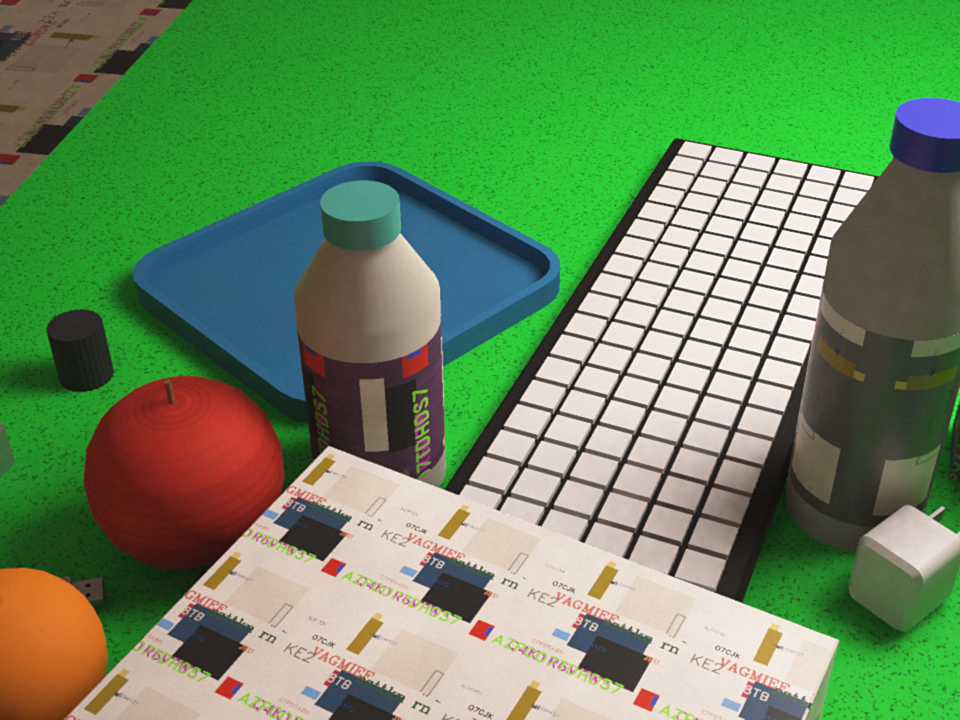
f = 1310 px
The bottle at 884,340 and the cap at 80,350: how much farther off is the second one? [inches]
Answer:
5.4
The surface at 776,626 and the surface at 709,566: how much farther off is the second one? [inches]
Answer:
3.0
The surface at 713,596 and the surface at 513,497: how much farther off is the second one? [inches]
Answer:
3.9
